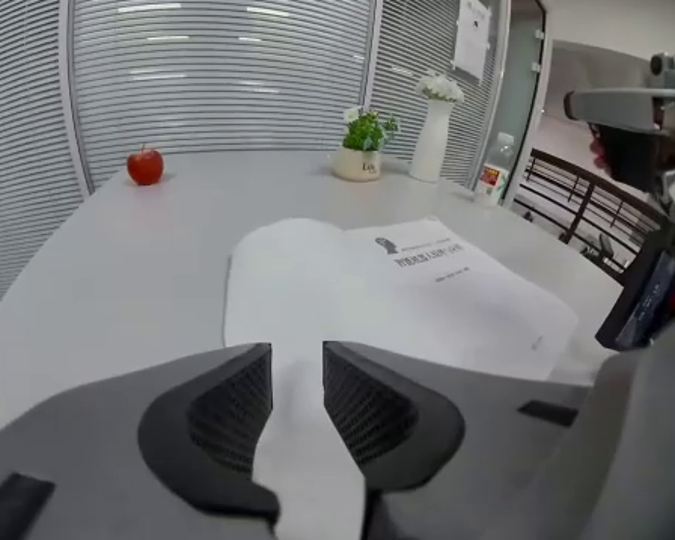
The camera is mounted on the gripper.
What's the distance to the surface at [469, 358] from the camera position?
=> 18.3 centimeters
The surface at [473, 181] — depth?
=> 157.1 centimeters
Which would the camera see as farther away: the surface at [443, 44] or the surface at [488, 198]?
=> the surface at [443, 44]
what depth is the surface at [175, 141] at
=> 56.9 centimeters
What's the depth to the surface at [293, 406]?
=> 13.7 centimeters
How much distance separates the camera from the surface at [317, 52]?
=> 60.6 centimeters
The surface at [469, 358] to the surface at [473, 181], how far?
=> 182.8 centimeters
